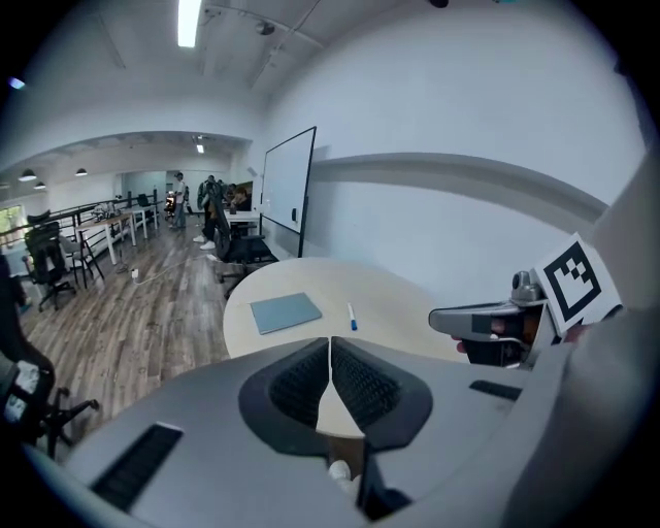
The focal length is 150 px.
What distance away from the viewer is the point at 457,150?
21.18 inches

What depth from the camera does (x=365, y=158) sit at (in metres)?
1.027

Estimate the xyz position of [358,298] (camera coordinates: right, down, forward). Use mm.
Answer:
(132, 165, 701)

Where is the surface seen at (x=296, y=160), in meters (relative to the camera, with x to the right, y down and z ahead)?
(-0.314, -0.973, 1.304)

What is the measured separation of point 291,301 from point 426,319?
58.9 centimetres

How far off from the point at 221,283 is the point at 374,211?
2.151 m

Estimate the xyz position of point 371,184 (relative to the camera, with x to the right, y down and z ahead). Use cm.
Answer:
(32.9, -61.8, 112.2)

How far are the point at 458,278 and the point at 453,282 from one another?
0.118 ft

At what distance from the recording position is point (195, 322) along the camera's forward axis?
3.978 feet

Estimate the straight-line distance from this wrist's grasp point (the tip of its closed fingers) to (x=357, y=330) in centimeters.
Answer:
44.6

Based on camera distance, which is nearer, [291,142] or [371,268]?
[371,268]

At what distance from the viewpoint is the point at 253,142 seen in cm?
237.8

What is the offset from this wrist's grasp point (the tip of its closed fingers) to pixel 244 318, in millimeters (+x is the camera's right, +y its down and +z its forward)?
(-296, 135, 367)

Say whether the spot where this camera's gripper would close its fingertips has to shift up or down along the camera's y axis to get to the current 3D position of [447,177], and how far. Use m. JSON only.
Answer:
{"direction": "up", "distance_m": 0.553}

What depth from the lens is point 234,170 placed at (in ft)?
12.882

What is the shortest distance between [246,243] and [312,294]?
1.285m

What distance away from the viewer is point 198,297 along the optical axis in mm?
1545

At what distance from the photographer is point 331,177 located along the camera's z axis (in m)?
1.441

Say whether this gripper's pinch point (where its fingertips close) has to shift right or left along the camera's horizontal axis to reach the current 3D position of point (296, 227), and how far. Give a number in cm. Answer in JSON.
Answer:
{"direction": "left", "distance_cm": 31.2}

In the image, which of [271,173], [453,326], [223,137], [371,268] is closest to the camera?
[453,326]

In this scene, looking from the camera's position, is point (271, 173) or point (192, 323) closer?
point (192, 323)

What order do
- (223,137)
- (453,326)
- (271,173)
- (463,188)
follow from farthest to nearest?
1. (223,137)
2. (271,173)
3. (463,188)
4. (453,326)

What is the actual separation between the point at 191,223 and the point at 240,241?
4126 millimetres

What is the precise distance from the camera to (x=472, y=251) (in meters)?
0.675

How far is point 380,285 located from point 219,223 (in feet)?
5.311

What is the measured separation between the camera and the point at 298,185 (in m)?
1.305
